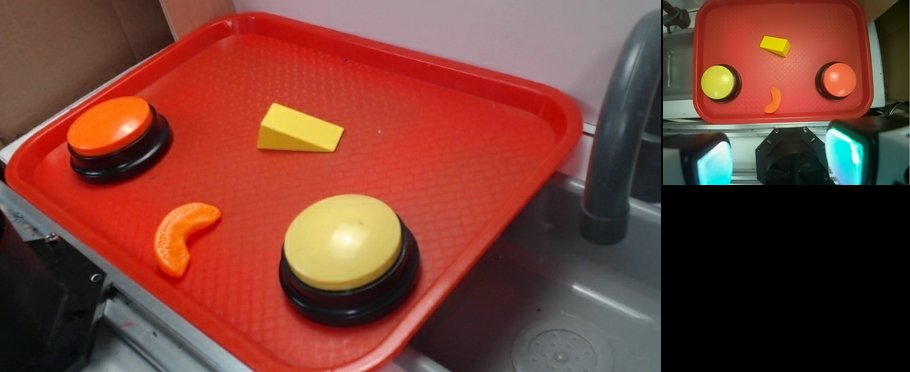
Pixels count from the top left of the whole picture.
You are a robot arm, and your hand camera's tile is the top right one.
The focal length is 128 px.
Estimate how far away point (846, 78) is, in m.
0.254
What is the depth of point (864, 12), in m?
0.289
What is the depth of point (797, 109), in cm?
28.7
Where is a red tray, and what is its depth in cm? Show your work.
Location: (817, 46)
Endpoints: (693, 62), (871, 62)
Apparent size = 871 - 693 = 178 px
Real size ~ 40.6 cm
Depth = focal length * real size / apparent size = 128 * 40.6 / 178 = 29.2 cm
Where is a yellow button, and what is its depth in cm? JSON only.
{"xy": [718, 81], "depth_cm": 25.1}
